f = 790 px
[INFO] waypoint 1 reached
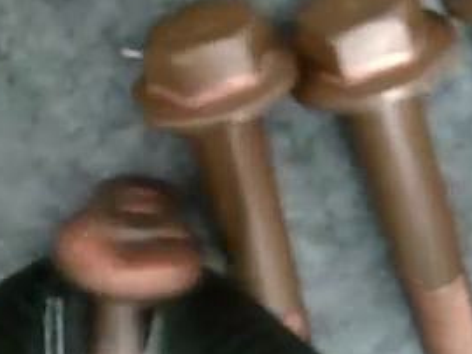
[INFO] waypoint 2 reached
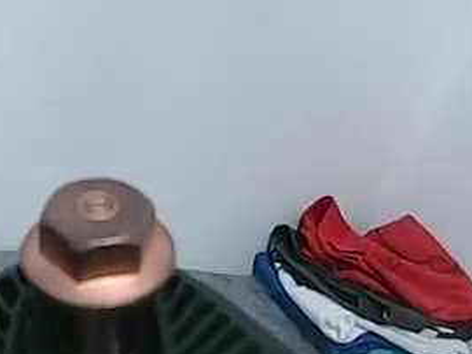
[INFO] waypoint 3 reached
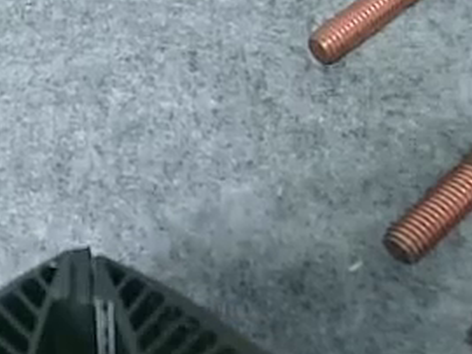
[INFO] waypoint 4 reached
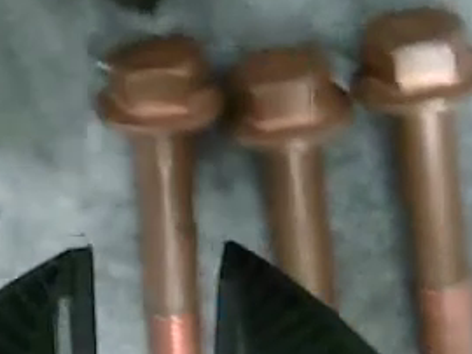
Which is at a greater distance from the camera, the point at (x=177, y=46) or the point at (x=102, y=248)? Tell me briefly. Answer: The point at (x=102, y=248) is farther.
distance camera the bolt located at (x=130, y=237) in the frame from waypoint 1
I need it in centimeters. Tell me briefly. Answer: Depth: 9.9 cm.
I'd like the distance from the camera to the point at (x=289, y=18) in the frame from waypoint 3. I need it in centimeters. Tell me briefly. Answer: Roughly 21.9 cm from the viewpoint.
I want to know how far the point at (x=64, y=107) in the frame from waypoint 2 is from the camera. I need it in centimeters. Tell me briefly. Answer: It's 60.1 cm away.
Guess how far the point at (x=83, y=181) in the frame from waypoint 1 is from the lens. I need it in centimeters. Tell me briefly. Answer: 11.1 cm or so.
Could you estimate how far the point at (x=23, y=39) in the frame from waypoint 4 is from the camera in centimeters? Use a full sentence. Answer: The camera is 12.4 cm from the point at (x=23, y=39) in the frame from waypoint 4.
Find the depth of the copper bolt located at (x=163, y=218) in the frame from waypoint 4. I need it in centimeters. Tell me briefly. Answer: 12.9 cm from the camera.
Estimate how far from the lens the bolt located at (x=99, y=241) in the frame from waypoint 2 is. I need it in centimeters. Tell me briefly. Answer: About 11.3 cm from the camera.
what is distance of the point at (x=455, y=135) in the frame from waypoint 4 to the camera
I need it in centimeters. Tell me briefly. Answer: That's 12.9 cm.
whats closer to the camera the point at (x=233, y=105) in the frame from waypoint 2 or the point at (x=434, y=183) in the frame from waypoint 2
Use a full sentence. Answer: The point at (x=233, y=105) in the frame from waypoint 2 is closest.
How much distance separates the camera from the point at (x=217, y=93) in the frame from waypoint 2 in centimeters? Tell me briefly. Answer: Estimated at 68.4 cm.
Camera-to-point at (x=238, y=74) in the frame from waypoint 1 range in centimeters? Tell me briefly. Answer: Roughly 9.1 cm.
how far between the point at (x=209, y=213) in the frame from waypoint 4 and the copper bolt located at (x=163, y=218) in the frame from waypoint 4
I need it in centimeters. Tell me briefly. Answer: They're about 1.4 cm apart.
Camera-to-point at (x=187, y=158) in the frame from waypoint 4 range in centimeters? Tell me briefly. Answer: I'd say 12.6 cm.
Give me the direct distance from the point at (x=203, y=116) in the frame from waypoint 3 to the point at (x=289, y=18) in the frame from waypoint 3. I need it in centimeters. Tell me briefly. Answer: 3.9 cm or so.
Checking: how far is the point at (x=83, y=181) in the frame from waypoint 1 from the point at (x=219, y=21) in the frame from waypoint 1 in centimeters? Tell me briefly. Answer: Just about 3.3 cm.
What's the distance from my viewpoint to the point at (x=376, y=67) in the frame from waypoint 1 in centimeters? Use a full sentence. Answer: The point at (x=376, y=67) in the frame from waypoint 1 sits about 9.4 cm away.
